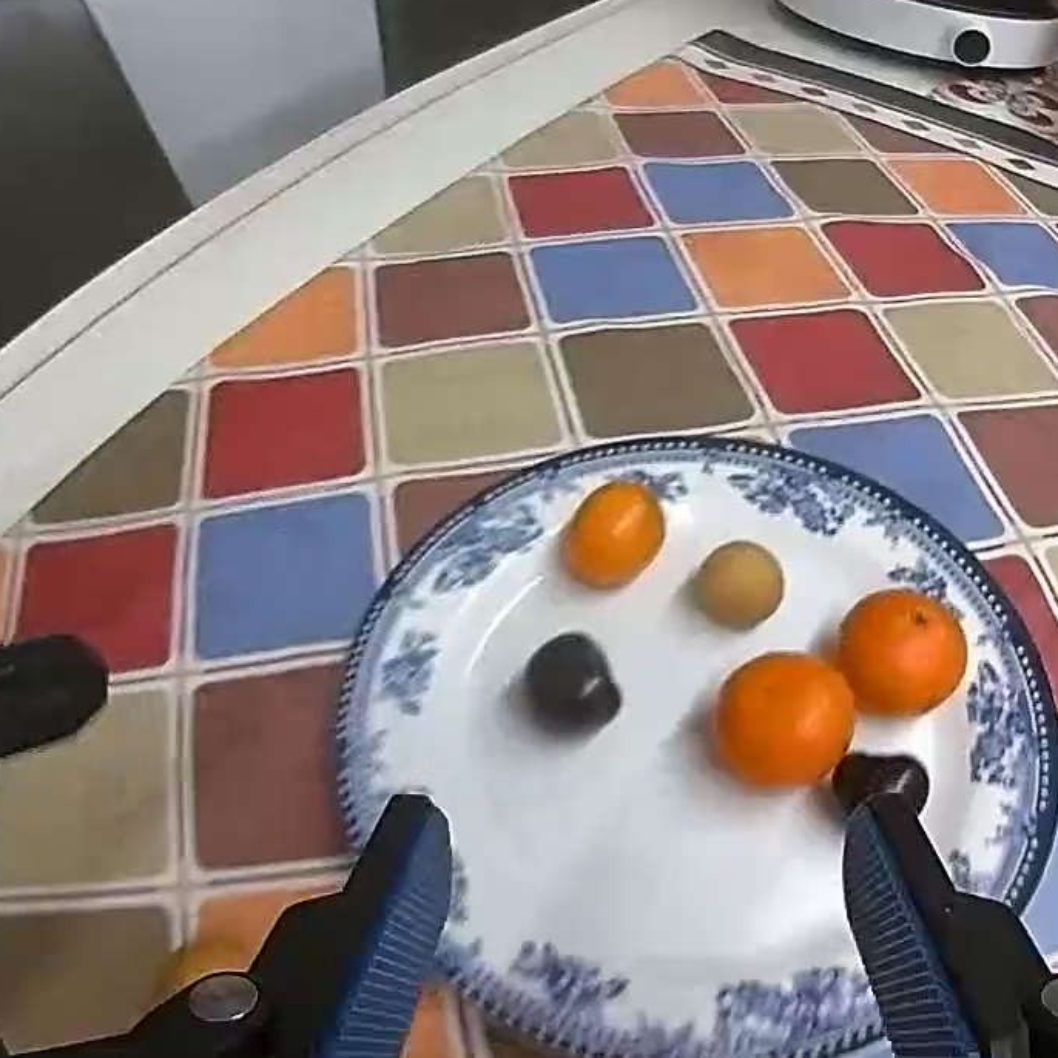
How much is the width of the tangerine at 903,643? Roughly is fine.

4 cm

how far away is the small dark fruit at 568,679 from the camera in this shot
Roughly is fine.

27 cm

